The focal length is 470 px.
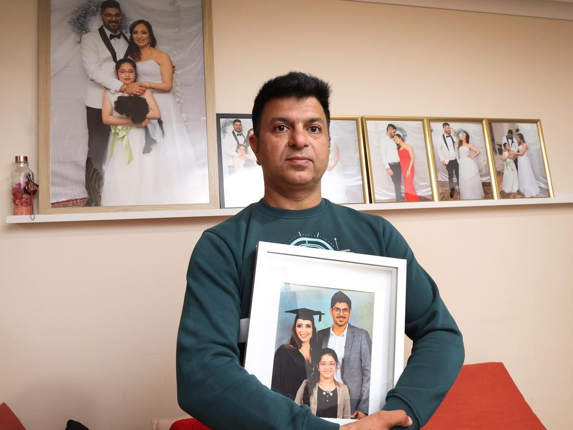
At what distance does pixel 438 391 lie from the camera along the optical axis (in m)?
1.12

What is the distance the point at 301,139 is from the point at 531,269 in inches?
82.6

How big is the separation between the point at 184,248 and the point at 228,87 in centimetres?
87

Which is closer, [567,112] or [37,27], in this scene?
[37,27]

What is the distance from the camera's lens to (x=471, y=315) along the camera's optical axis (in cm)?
262

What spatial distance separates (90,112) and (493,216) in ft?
7.40

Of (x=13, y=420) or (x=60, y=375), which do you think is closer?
(x=13, y=420)

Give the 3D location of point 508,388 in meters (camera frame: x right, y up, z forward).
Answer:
(1.03, -0.80, 2.16)

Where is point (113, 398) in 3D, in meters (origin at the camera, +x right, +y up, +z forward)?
(-0.81, -0.86, 2.19)

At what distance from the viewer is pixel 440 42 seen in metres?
2.80

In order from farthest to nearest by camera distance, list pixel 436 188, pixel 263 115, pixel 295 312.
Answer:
pixel 436 188
pixel 263 115
pixel 295 312

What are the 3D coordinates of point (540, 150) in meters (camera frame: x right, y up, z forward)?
(1.53, 0.38, 2.81)

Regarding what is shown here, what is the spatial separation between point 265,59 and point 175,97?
0.54 meters

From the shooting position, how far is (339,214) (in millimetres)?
1346

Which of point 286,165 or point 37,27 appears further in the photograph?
point 37,27

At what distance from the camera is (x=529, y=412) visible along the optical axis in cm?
208

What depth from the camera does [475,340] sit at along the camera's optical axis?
2607 millimetres

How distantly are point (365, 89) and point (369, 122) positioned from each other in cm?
21

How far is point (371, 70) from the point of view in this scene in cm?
268

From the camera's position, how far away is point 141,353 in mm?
2236

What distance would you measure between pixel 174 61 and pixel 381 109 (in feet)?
3.80

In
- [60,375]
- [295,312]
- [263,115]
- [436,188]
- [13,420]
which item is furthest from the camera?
[436,188]

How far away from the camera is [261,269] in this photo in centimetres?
112
